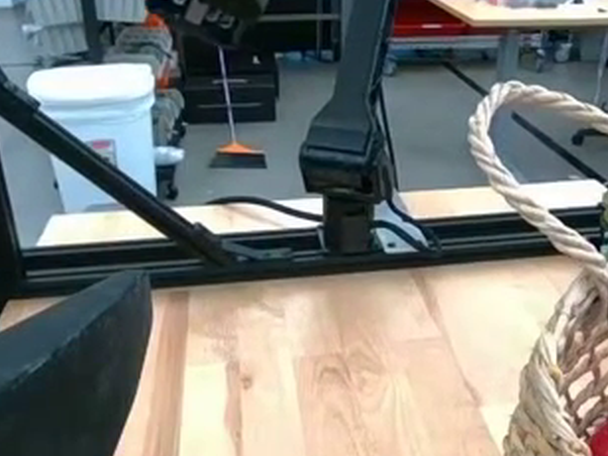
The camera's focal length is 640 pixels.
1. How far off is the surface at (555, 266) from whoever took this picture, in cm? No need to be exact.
69 centimetres
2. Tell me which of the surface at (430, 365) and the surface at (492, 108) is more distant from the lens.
The surface at (430, 365)
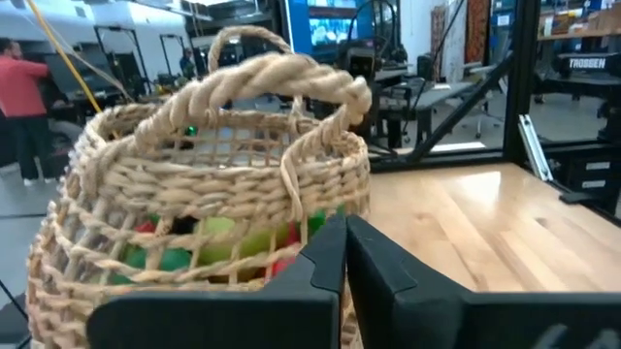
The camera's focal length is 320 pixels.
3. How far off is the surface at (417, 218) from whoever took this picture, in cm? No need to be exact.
50 centimetres
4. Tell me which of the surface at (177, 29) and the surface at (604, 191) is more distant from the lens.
The surface at (177, 29)
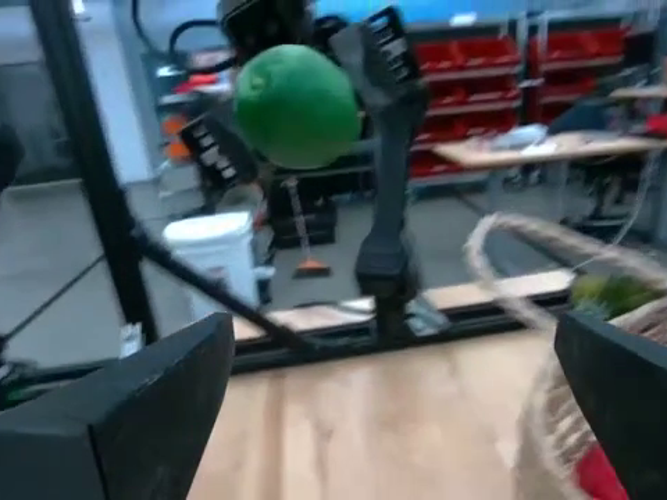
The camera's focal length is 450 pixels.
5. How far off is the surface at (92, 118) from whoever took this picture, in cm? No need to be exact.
53 centimetres
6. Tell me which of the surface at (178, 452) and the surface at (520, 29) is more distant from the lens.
The surface at (520, 29)
